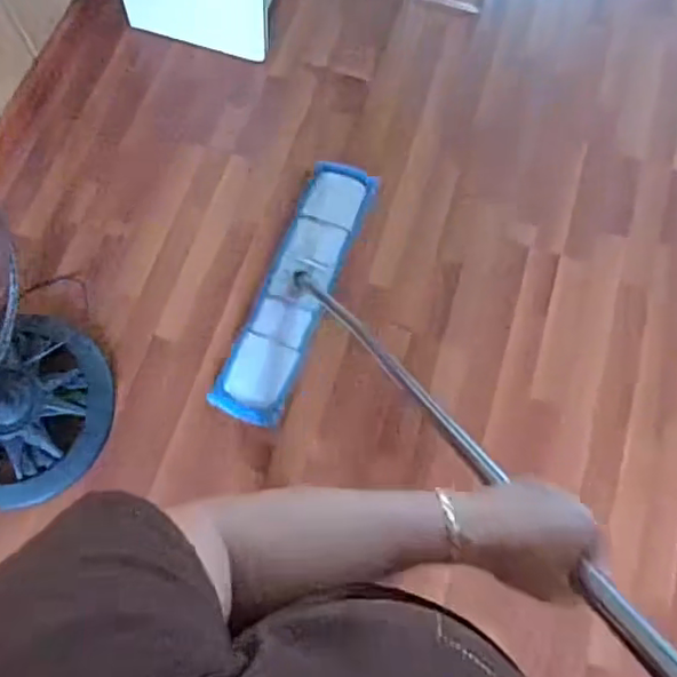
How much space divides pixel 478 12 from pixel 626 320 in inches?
33.10

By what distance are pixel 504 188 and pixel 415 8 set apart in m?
0.540

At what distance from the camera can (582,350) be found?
1.436 metres

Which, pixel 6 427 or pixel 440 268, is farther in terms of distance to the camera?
pixel 440 268

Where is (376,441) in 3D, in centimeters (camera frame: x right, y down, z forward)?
(6.8, 20.3, 137.4)

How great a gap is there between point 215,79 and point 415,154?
0.534 metres

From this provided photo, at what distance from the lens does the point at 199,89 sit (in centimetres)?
158.6

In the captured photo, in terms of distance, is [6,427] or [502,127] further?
[502,127]

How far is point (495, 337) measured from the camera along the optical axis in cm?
143.2

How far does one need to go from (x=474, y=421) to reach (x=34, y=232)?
3.305ft

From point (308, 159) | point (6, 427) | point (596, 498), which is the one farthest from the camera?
point (308, 159)

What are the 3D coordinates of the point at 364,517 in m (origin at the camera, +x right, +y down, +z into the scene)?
(0.014, 0.112, 0.439)

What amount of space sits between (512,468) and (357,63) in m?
1.034

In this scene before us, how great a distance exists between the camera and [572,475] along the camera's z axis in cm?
136.0

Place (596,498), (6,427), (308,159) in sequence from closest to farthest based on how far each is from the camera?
(6,427), (596,498), (308,159)

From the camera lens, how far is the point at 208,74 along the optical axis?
5.220ft

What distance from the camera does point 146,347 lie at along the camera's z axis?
54.21 inches

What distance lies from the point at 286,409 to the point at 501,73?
98.8 cm

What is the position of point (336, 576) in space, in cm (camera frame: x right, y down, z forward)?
(-0.4, 14.6, 42.7)

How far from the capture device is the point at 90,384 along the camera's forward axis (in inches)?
52.61

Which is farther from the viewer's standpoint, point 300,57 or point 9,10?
point 300,57

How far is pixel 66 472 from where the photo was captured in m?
1.302

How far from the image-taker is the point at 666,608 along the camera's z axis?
1344mm
